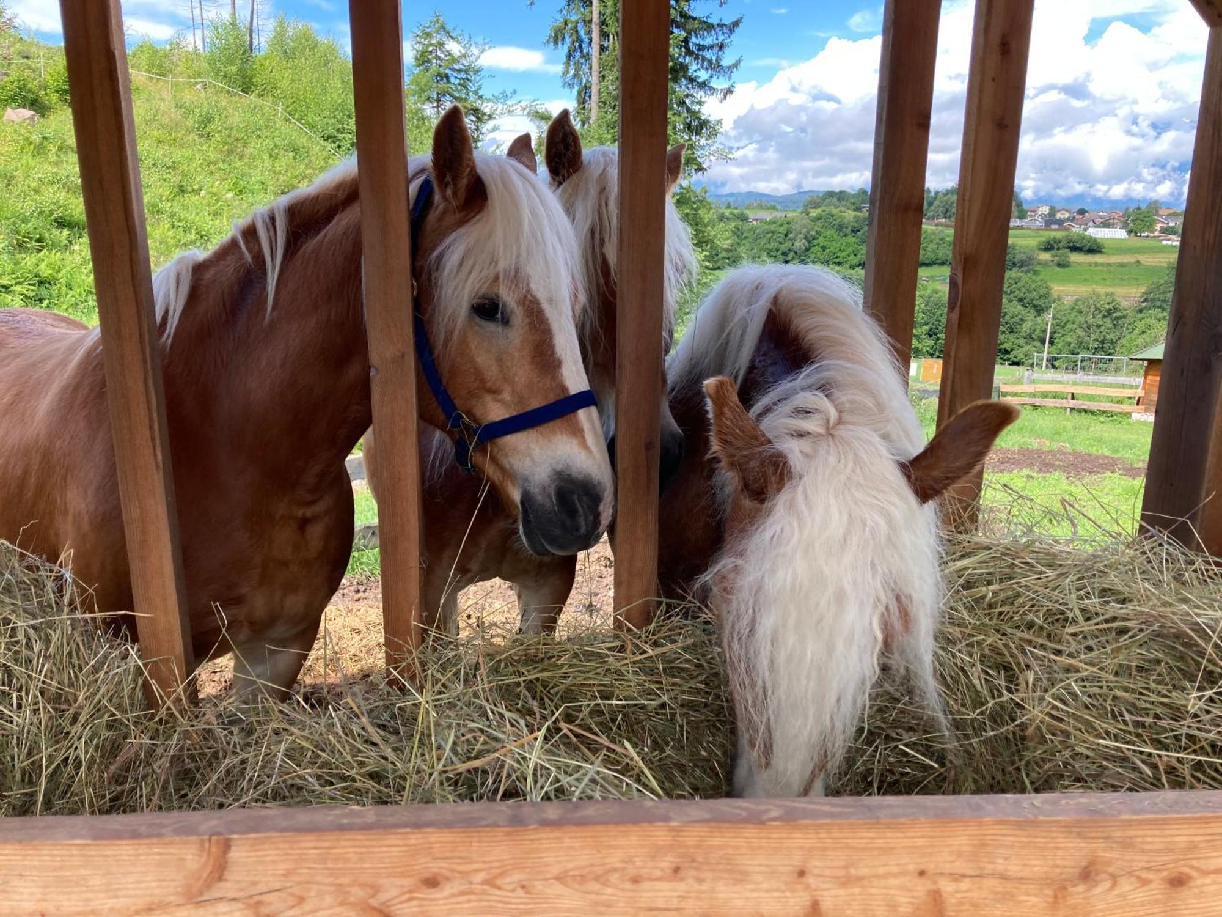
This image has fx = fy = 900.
is the blue halter thinner than 0.1 m across
Write 1 for yes and 0 for no.
0

